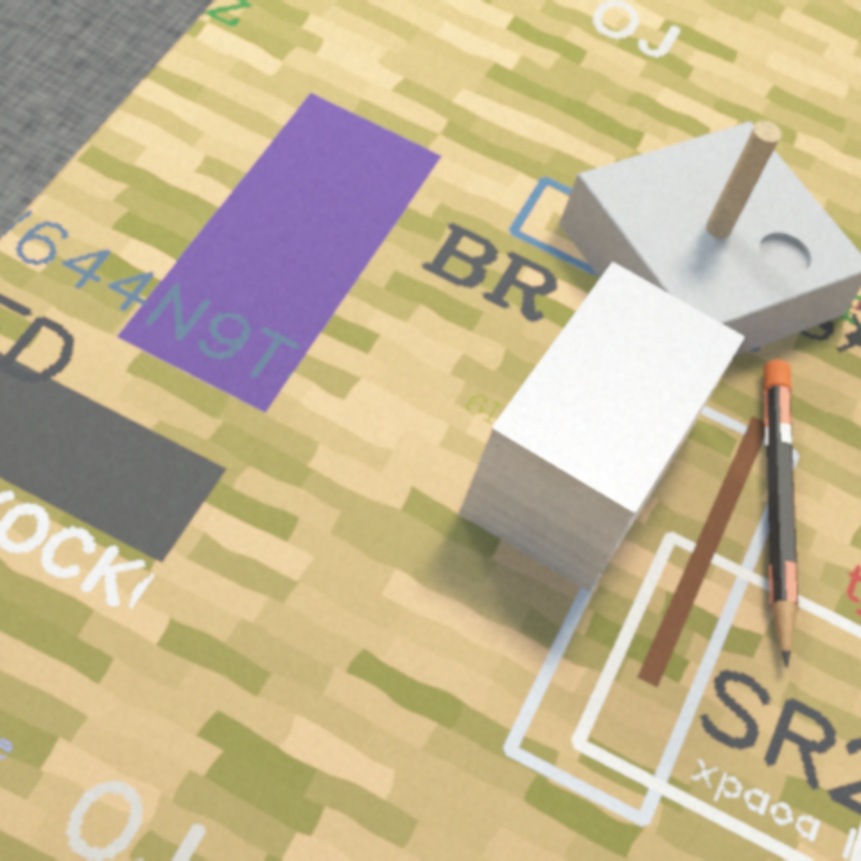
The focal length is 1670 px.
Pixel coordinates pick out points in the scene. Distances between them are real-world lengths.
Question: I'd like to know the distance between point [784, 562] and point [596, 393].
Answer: 8.1 centimeters

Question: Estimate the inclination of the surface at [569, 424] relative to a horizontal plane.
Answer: 0 deg

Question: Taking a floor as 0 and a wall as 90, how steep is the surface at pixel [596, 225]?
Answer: 90 deg

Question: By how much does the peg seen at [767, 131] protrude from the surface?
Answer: 4.5 centimeters

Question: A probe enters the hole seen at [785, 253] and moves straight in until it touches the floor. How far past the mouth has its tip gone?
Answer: 0.3 centimeters

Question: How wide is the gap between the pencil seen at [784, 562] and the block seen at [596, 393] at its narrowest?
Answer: 2.2 centimeters

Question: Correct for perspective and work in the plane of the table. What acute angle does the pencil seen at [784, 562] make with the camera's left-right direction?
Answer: 84 deg

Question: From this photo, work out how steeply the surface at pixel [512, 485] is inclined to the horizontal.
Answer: 90 deg

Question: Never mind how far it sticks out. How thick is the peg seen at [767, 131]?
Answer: 0.9 centimeters

